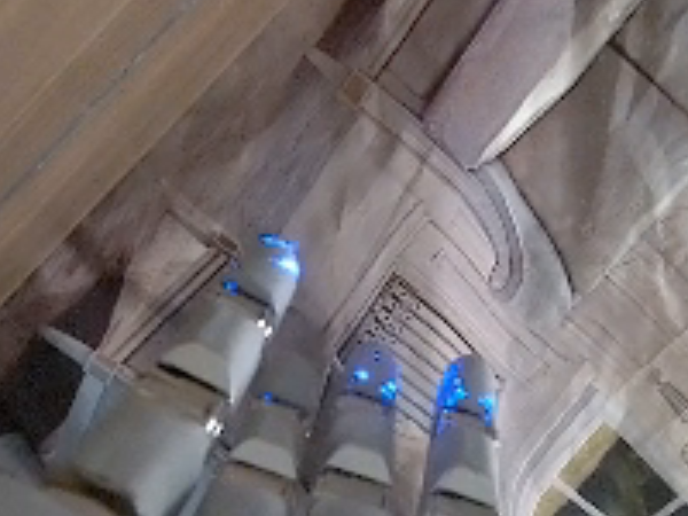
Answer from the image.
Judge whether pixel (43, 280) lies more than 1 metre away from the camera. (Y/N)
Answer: N
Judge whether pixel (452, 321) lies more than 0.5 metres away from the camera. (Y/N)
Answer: Y
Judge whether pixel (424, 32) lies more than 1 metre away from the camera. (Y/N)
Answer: N
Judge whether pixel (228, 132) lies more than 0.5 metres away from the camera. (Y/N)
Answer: Y
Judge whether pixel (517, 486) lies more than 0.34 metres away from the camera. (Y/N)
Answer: Y
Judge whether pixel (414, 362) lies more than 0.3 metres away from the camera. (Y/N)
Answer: Y
